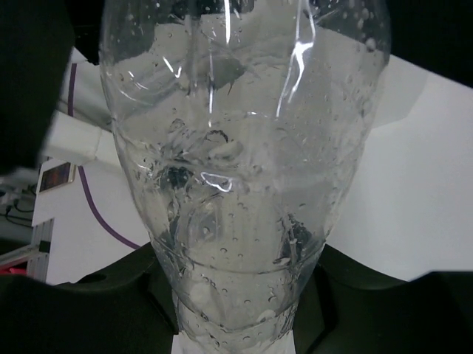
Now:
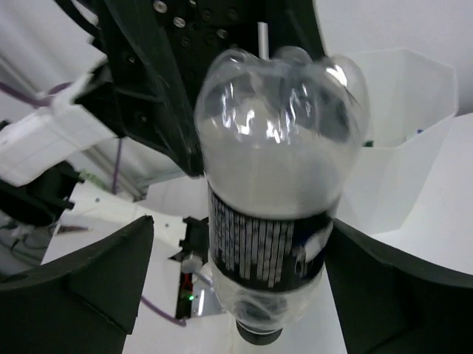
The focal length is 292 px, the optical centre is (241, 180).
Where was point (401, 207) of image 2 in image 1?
[398, 89]
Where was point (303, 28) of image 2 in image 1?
moved
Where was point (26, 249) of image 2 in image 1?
[21, 213]
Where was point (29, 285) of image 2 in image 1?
on the gripper
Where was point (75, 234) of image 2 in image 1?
[55, 189]
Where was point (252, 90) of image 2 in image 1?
moved
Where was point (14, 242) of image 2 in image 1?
[6, 209]
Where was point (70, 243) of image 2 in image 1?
[55, 199]
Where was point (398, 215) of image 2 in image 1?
[395, 101]
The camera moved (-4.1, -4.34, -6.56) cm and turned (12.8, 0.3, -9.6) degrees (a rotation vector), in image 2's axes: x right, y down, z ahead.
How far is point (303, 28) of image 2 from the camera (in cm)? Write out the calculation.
Match in image 1: it moved, so can't triangulate
Depth ≈ 13.6 cm
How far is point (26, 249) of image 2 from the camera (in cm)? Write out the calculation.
Match in image 1: (21, 213)
Lens distortion: small
Without the rotation = (21, 213) rotated by (-12.8, -0.3, 9.6) degrees = (2, 242)
Parallax in x = 2 - 26 = -24 px
Pixels from centre = 2 - 241 = -239 px
Depth = (focal length × move right - pixels from centre × move ahead) / parallax = (292 × (-4.1) - (-239) × (-6.56)) / (-24) = (-1197.2 - 1567.84) / (-24) = -2765.04 / (-24) = 115.2 cm
